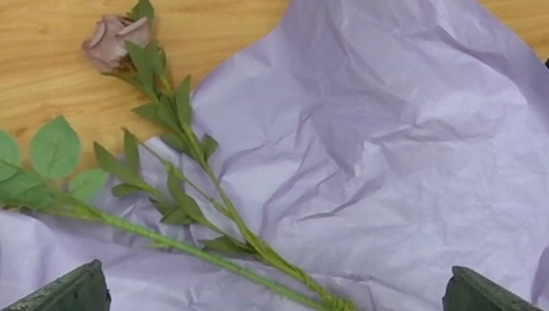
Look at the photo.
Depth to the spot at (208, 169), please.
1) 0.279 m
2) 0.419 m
2

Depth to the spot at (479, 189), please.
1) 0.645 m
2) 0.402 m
2

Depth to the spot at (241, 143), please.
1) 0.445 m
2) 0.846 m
1

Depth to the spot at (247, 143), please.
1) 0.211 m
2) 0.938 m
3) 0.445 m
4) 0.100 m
3

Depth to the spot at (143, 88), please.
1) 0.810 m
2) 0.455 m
2

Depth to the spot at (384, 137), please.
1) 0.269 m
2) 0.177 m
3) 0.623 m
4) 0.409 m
4

